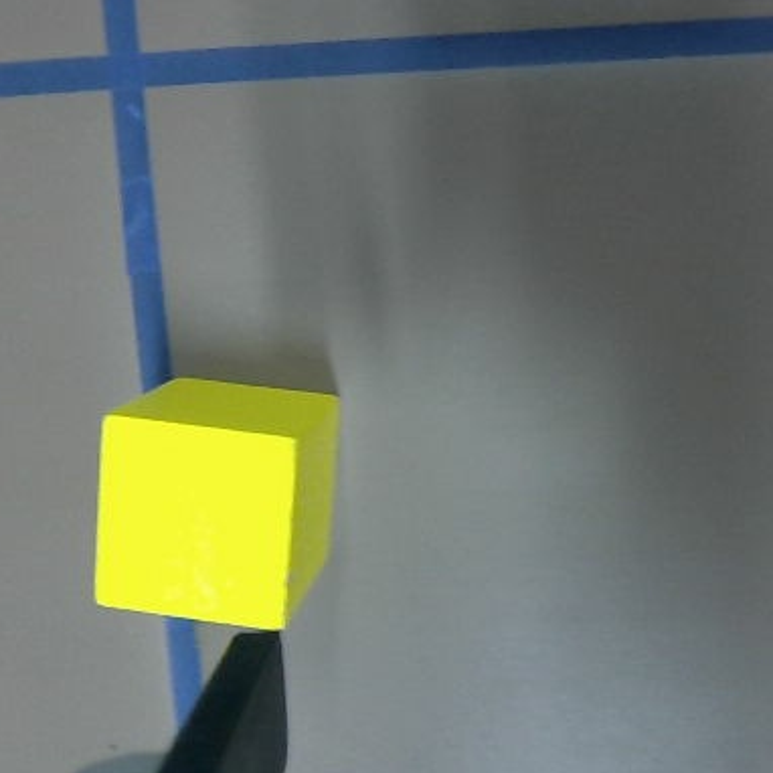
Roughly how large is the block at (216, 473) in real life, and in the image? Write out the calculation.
True span ~ 6.6 cm
Edge pixels: (203, 619), (225, 383)
Span in the image = sqrt((225 - 203)**2 + (619 - 383)**2) = 237 px
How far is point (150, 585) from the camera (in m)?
0.24
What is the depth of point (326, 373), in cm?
28.0
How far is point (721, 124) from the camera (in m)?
0.26
